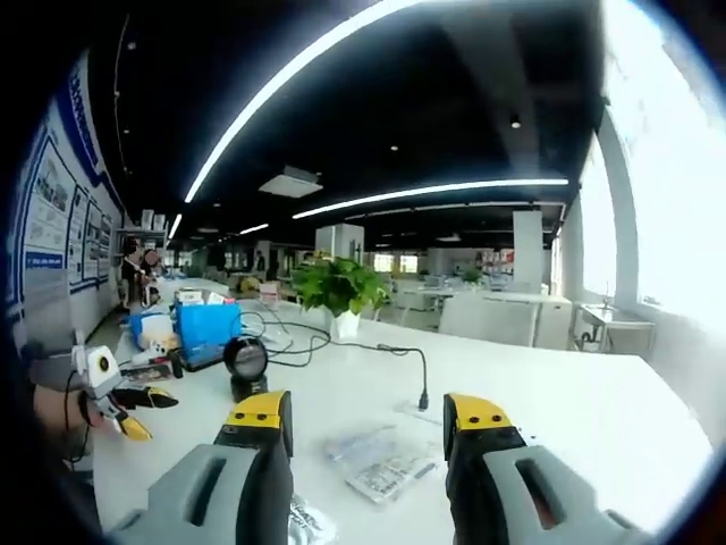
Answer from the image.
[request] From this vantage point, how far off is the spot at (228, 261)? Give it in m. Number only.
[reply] 5.33
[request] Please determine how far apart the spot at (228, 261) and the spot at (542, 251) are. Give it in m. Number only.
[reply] 7.42
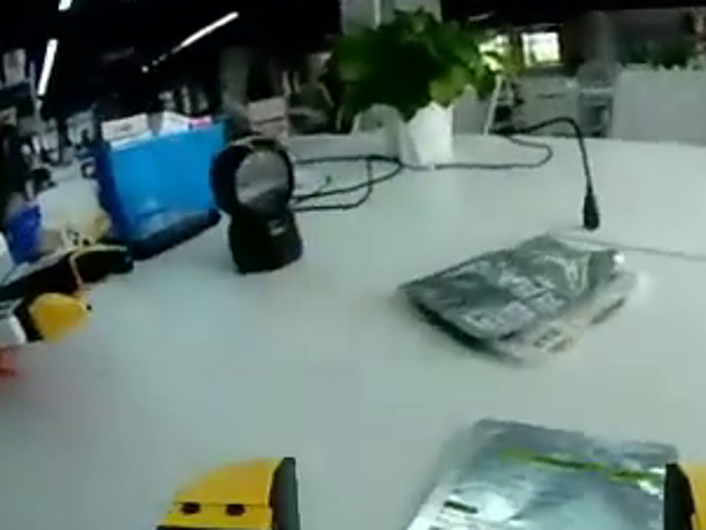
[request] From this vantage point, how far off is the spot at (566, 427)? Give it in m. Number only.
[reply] 0.22
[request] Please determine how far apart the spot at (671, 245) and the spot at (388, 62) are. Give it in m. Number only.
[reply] 0.62
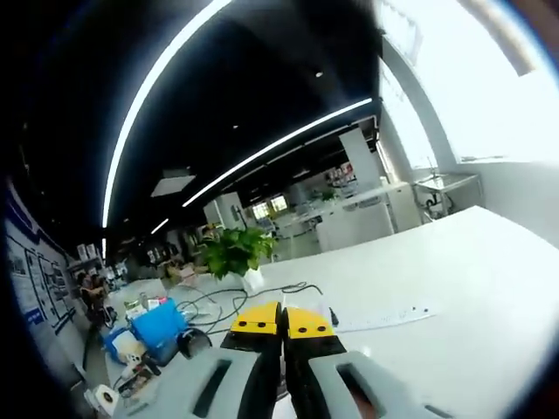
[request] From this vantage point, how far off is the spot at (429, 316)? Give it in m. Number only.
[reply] 0.27
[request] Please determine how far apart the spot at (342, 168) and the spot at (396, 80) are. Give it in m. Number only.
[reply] 3.60
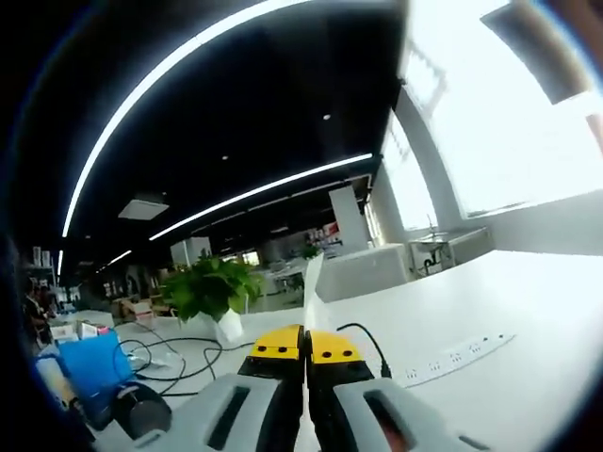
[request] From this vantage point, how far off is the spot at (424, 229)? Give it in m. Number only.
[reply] 2.58
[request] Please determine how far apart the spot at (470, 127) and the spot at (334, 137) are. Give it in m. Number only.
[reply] 2.29
